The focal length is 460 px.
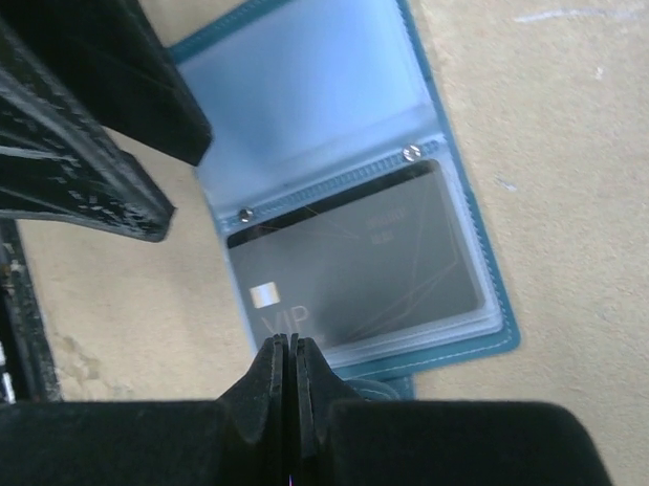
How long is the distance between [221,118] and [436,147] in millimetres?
85

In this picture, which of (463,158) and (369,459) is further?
(463,158)

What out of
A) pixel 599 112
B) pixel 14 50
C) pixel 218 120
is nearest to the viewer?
pixel 14 50

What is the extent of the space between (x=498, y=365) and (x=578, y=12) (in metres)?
0.12

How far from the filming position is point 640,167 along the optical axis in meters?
0.15

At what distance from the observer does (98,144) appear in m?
0.11

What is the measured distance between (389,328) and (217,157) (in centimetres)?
9.6

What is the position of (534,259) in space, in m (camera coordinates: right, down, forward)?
(0.073, 0.006, 0.164)

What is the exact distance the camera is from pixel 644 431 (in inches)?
6.23

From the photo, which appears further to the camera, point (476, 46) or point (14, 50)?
point (476, 46)

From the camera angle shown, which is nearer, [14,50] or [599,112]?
[14,50]

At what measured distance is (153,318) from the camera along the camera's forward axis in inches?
8.49

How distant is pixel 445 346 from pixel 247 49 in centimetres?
13.4

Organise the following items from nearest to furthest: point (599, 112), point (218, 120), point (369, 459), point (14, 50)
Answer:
1. point (369, 459)
2. point (14, 50)
3. point (599, 112)
4. point (218, 120)

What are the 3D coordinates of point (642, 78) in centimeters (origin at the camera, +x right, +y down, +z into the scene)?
(10.1, -5.3, 15.0)

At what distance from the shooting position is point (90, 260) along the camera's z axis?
22.4 centimetres

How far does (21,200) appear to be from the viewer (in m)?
0.12

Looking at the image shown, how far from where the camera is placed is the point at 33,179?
0.12 meters

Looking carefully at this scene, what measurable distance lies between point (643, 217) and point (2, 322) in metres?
0.31

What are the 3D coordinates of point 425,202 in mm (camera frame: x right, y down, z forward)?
(34, -14, 159)

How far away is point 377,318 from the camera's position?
0.545 feet

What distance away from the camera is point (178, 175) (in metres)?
0.20

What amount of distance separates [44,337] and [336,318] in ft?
0.57
